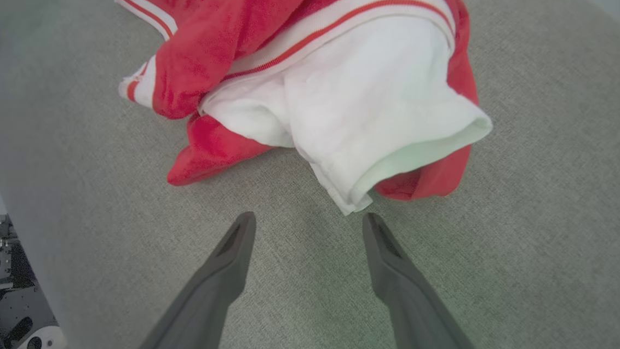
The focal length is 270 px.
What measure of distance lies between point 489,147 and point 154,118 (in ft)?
0.727

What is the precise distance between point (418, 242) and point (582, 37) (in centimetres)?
20.3

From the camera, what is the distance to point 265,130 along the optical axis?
13.2 centimetres

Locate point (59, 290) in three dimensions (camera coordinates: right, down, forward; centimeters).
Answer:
(-16.9, 7.8, 17.3)

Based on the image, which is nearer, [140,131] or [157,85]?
[157,85]

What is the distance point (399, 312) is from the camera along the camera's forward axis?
0.238 feet

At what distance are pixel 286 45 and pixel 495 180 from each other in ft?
0.461

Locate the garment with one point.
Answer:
[361,97]

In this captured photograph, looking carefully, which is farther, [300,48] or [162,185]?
[162,185]

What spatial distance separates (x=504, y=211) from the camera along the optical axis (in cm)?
15.5

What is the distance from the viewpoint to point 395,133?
0.090m

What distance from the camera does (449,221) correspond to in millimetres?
155

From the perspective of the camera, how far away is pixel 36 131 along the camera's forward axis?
20.4 cm

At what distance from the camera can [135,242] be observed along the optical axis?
0.172m

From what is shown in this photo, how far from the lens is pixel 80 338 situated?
0.540 ft

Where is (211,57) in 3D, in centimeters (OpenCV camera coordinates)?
(-4.7, -5.5, 12.6)

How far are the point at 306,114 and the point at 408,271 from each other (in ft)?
0.216

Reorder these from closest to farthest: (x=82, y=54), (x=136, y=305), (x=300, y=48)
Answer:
(x=300, y=48), (x=136, y=305), (x=82, y=54)
